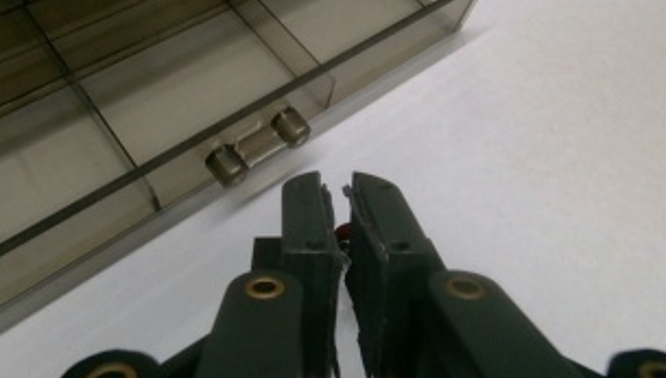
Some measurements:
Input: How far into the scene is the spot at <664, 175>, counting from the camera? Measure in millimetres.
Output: 193 millimetres
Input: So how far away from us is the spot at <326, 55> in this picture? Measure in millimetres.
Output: 192 millimetres
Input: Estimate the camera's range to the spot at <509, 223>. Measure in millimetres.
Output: 172 millimetres
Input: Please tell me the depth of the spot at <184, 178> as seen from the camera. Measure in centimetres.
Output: 14.3 centimetres
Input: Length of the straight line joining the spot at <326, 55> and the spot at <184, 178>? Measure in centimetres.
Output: 8.2 centimetres
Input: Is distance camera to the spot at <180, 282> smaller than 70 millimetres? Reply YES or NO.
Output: NO
